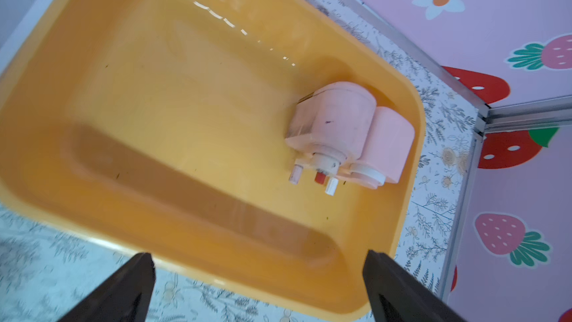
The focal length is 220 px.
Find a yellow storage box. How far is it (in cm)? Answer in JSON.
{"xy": [29, 138], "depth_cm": 17.3}
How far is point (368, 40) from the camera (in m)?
0.336
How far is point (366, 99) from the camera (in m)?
0.210
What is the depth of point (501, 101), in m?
0.413
